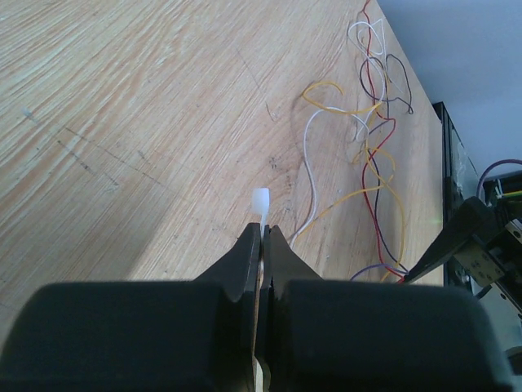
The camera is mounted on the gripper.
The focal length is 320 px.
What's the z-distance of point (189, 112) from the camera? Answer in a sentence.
The distance from the camera to point (189, 112) is 0.193 m.
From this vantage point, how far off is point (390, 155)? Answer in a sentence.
Seen from the camera, point (390, 155) lies at a depth of 0.417 m.
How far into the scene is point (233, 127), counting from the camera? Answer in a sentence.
Seen from the camera, point (233, 127) lies at a depth of 0.218 m.
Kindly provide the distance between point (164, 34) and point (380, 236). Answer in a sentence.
The vector from point (164, 34) to point (380, 236) has a length of 0.273 m.
